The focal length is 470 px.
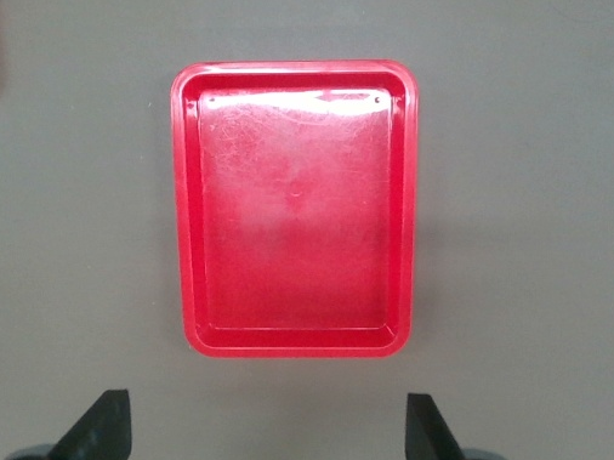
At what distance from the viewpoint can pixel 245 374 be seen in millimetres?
589

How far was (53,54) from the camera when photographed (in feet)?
1.723

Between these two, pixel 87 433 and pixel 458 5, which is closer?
pixel 87 433

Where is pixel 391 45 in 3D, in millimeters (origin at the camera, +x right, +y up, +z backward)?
(93, 203, -517)

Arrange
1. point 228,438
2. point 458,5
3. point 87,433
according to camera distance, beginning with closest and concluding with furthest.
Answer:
point 87,433
point 458,5
point 228,438

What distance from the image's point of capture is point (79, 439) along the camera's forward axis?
0.388 feet

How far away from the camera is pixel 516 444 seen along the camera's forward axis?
599 millimetres

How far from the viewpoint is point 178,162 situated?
514mm

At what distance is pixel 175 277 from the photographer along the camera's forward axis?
568mm

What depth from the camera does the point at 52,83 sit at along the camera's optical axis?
53.1 centimetres

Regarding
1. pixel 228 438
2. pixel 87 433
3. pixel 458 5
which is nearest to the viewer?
pixel 87 433

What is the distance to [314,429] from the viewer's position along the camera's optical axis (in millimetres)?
601

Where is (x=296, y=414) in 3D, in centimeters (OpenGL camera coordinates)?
(-1.3, -23.6, -59.7)

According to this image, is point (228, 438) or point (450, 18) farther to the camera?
point (228, 438)

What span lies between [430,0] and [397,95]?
108 millimetres

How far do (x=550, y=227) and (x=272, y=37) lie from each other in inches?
15.23

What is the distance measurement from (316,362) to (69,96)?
16.87 inches

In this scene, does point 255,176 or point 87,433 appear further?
point 255,176

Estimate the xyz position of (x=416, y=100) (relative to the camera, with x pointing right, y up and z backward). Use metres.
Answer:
(0.117, 0.138, -0.500)

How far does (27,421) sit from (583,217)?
741 mm

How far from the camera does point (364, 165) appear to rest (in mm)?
538

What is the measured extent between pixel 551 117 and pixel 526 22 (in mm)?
107

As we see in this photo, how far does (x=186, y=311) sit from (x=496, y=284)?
1.212 ft
